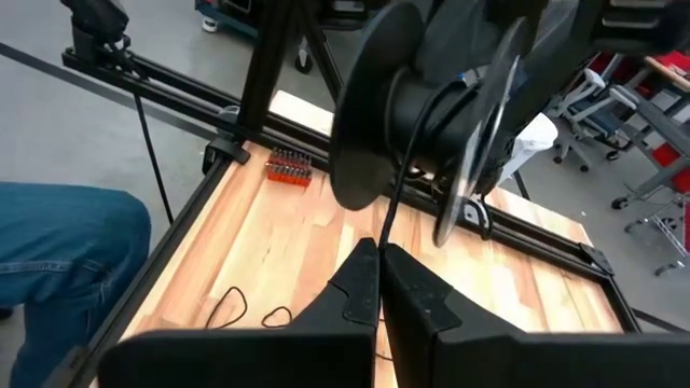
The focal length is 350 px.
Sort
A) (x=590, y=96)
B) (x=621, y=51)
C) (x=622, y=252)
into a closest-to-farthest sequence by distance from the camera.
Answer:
1. (x=621, y=51)
2. (x=622, y=252)
3. (x=590, y=96)

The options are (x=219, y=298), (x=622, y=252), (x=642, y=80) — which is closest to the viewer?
(x=219, y=298)

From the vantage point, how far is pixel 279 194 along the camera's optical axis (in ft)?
1.659

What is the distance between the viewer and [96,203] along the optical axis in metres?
0.485

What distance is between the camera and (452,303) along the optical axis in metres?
0.067

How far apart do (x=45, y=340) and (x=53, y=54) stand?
5.157 ft

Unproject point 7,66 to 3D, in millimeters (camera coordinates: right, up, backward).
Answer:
(-1372, 523, -1399)

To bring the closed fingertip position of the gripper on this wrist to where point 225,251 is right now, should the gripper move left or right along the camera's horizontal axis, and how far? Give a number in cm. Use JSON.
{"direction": "left", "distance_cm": 15.2}

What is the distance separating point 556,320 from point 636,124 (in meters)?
3.764

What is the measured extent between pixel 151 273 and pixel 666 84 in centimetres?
439.9

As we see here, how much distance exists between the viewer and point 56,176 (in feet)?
3.873

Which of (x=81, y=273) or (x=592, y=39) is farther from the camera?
(x=81, y=273)

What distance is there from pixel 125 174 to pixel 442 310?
4.911 feet

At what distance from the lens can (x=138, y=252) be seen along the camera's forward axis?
513mm

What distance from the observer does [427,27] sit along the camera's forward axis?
0.433 ft

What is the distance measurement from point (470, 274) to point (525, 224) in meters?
0.212

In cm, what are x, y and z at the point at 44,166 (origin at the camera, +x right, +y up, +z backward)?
(-103.7, 10.1, -118.5)

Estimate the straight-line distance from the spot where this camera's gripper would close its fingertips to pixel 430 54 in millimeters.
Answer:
79

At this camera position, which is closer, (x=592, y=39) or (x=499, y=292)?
(x=592, y=39)

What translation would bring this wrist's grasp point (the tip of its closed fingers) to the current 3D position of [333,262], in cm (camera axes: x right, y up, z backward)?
(-2.8, -6.9, -35.1)

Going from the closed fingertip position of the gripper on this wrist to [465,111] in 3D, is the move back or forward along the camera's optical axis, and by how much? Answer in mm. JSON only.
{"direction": "forward", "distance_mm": 30}

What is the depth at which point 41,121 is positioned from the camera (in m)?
1.294

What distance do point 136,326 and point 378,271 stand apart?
32.9 centimetres

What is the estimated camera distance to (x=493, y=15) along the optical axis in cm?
15.4

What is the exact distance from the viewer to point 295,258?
17.37 inches

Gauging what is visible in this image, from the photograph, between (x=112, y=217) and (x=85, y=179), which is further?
(x=85, y=179)

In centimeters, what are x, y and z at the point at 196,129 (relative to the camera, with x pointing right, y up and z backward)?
(-68.7, 30.2, -159.1)
